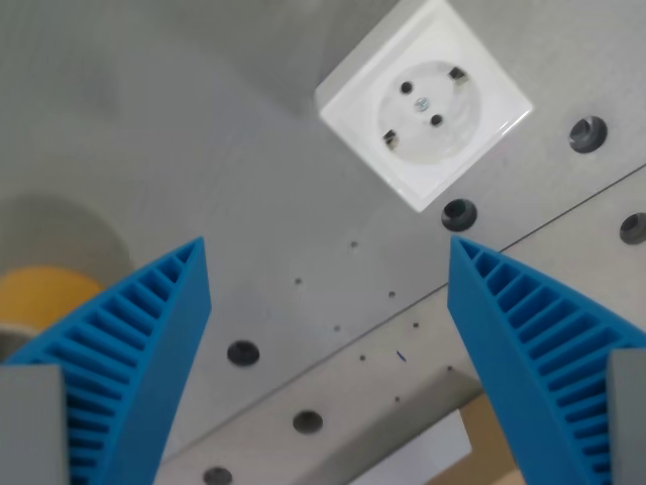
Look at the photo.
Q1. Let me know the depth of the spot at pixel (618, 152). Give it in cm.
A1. It's about 30.1cm away.

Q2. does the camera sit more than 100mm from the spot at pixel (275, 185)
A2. Yes

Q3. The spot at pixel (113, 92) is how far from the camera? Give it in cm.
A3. It's about 28.0cm away.

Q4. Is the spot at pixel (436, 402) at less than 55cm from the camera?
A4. Yes

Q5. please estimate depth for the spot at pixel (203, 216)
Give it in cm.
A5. About 30.7cm.

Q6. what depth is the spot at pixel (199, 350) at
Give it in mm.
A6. Close to 342mm.

